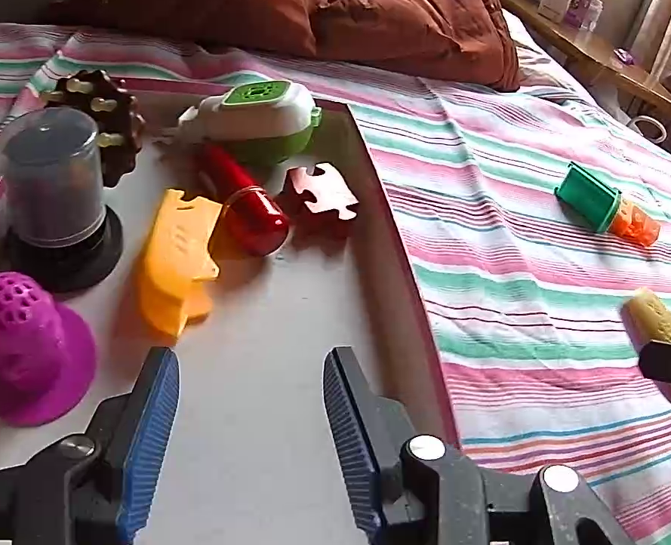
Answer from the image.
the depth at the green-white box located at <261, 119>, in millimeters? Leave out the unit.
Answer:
233
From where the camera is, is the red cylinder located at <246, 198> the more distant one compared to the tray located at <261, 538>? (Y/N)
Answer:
Y
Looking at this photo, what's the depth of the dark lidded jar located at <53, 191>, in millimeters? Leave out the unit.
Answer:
149
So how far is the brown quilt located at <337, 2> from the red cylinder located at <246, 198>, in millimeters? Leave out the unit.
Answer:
299
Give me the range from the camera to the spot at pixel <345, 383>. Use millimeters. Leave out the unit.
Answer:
106
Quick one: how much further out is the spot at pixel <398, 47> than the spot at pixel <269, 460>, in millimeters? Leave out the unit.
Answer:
264
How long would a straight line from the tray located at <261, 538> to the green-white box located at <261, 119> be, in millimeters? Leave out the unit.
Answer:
196
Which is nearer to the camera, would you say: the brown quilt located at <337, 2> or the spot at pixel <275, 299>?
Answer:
spot at pixel <275, 299>
